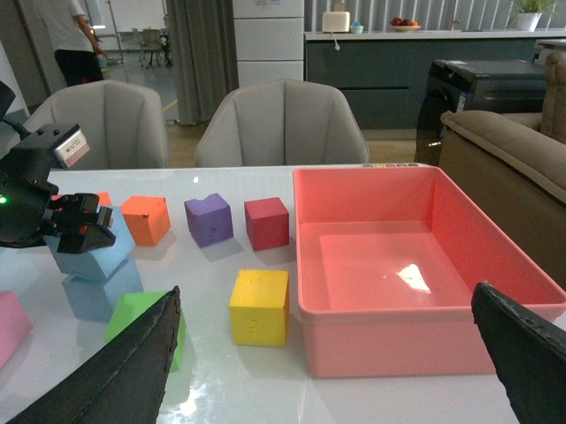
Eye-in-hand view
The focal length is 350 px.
lateral move to align with the yellow cube - 0.03 m left
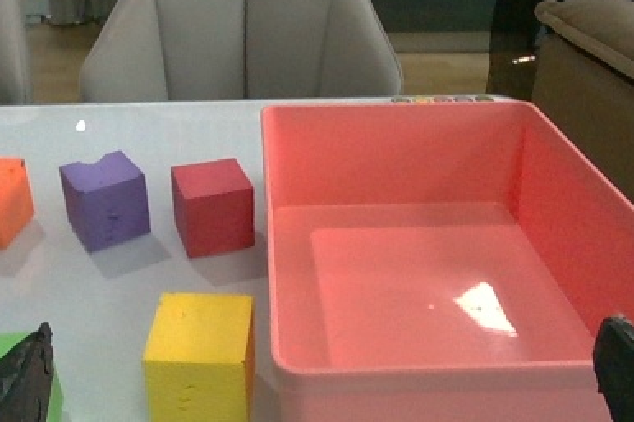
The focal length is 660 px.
lateral move to align with the yellow cube - 0.03 m left
